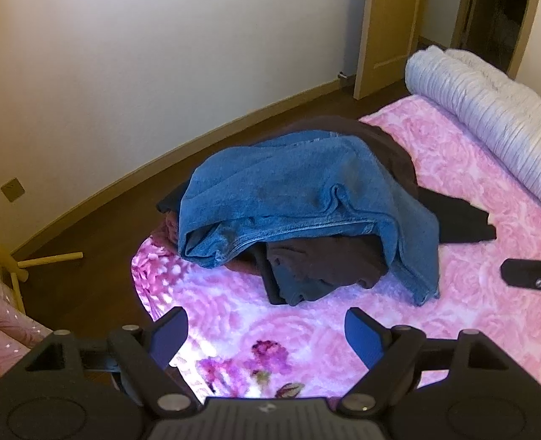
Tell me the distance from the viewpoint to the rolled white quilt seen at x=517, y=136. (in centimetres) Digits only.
63.4

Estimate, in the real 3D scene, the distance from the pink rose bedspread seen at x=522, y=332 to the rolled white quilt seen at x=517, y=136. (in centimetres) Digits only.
51.8

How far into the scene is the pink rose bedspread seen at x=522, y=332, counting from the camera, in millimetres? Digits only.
437

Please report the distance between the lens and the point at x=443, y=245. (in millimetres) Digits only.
559

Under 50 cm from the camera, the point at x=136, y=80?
no

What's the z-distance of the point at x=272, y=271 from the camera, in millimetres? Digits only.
448

